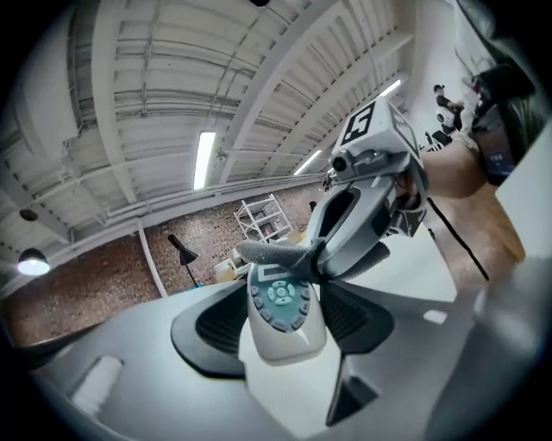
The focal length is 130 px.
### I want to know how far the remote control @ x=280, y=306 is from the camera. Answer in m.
The camera is 0.073m from the remote control @ x=280, y=306.

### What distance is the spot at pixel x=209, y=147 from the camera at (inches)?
Estimated at 60.9in.

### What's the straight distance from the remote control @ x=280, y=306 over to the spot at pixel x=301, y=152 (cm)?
I'd say 480.3cm.

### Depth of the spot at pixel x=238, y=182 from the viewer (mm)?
Depth: 3240mm.

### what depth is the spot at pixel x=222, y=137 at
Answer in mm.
2133mm from the camera.

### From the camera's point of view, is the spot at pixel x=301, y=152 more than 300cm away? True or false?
true

